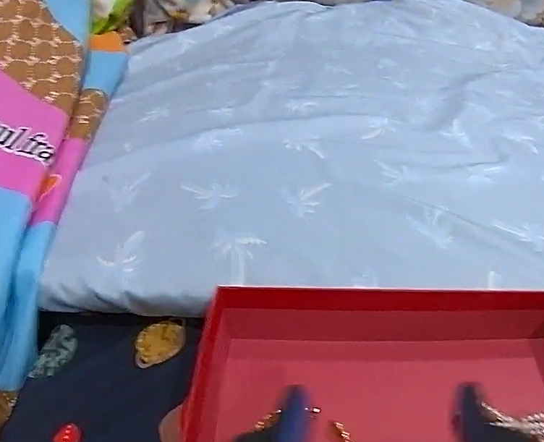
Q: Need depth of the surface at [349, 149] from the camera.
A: It's about 16.8 in away.
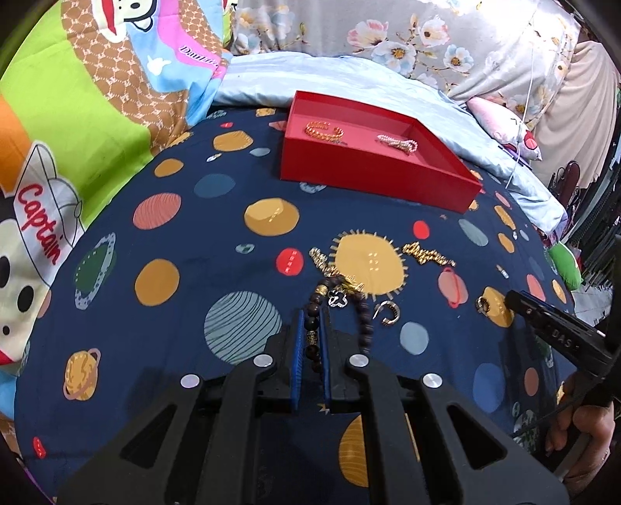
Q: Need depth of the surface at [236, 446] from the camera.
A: It's about 1.5 in away.
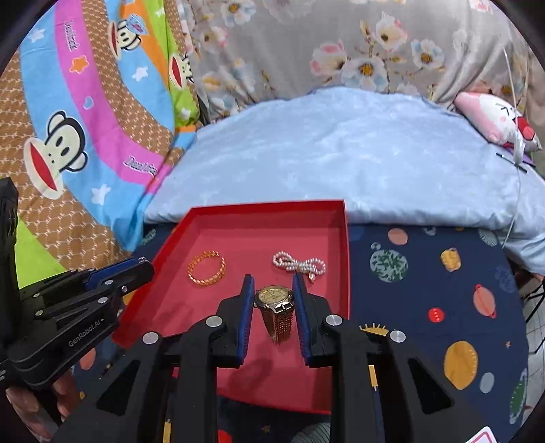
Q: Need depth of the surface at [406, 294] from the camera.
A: It's about 7.7 in away.
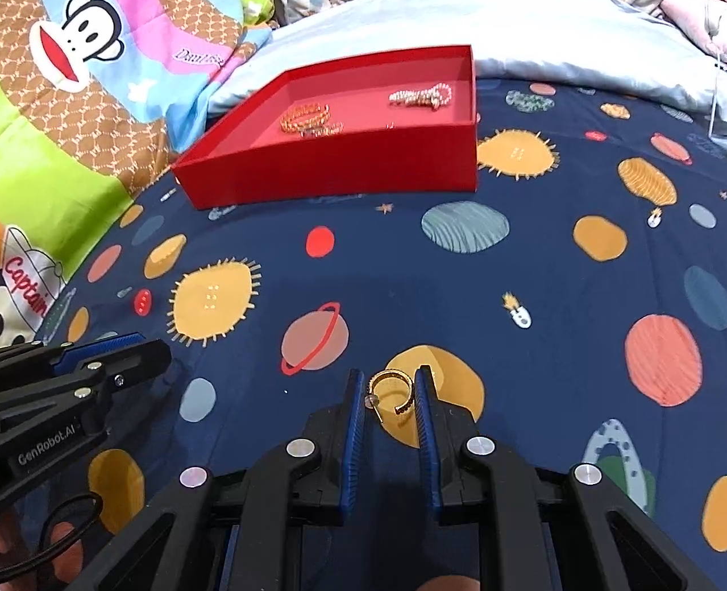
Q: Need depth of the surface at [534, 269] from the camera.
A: It's about 6.6 in away.
